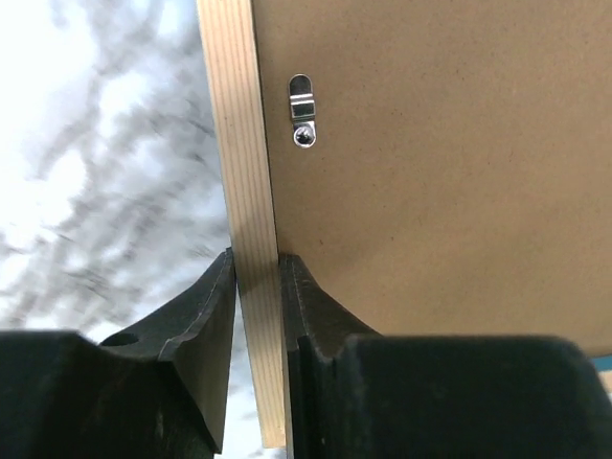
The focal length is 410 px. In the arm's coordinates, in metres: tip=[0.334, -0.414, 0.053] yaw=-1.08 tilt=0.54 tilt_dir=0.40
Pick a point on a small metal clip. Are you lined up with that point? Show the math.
Small metal clip: at (301, 97)
Where the gripper would land: (261, 239)
Gap right in the picture ≈ 0.015 m
Gap up in the picture ≈ 0.058 m
Picture right, in the arm's axes = (cos(yaw), sin(yaw)) = (cos(-1.08), sin(-1.08)) = (0.471, -0.882)
Picture up, in the arm's axes = (-sin(yaw), cos(yaw)) = (0.882, 0.471)
Move = gap right * picture right + gap up * picture up = 0.015 * (0.471, -0.882) + 0.058 * (0.882, 0.471) = (0.058, 0.014) m
Goal = tip + move = (0.334, -0.414) + (0.058, 0.014) = (0.392, -0.400) m
Distance to move = sqrt(0.058^2 + 0.014^2) = 0.060 m
Lined up (within 0.02 m)? 0.060 >= 0.02, so no
